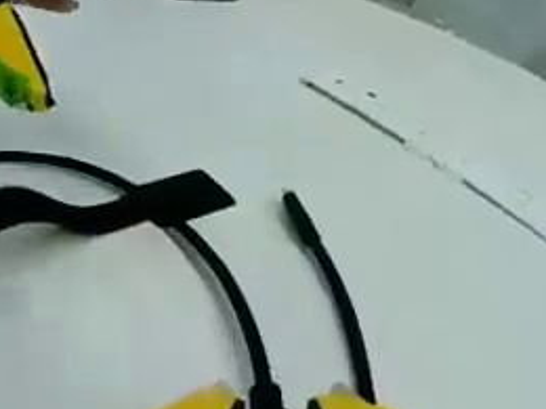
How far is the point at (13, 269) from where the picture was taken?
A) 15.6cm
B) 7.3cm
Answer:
A
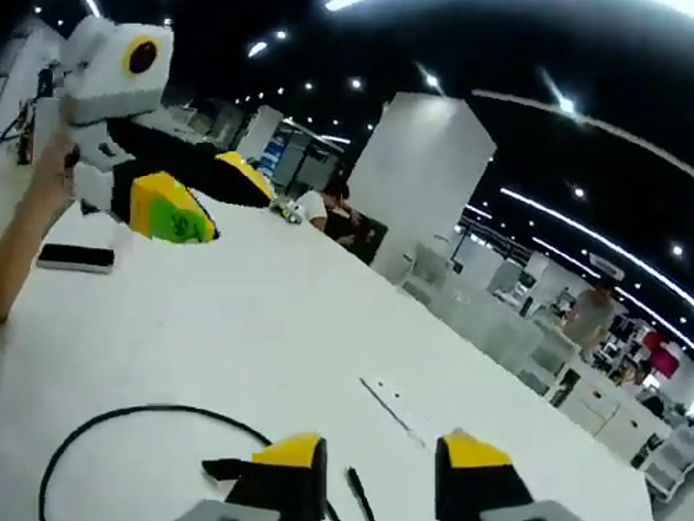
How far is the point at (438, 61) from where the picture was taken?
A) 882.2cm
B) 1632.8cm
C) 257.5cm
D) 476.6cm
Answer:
C
